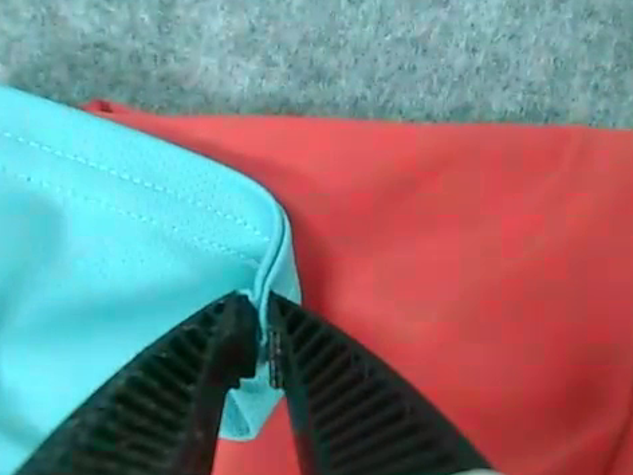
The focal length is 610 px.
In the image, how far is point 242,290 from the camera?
13.5 centimetres

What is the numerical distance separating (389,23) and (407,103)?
2.0cm

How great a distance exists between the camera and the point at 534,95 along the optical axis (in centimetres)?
15.7

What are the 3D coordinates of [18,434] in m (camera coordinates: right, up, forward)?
(-0.067, -0.044, 0.136)

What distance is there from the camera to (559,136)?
5.78 inches

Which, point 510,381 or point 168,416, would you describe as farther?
point 510,381

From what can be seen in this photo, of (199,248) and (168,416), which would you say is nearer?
(168,416)

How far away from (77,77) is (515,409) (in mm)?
133

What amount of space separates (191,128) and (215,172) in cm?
1.2

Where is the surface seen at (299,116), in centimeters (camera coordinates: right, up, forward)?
(-0.4, 3.0, 15.1)

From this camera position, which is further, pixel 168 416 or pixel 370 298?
pixel 370 298

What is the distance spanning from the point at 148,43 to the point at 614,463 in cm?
15.4

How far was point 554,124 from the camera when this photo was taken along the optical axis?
16.0 cm

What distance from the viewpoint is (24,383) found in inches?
5.34

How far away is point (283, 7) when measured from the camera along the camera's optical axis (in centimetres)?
14.5

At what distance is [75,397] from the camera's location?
0.136 m

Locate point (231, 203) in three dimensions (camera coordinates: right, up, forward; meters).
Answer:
(-0.019, 0.008, 0.134)

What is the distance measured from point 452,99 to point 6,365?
0.123m

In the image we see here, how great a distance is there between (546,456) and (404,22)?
113mm

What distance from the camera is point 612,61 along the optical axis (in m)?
0.158

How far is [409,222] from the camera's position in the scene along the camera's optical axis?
5.79 inches
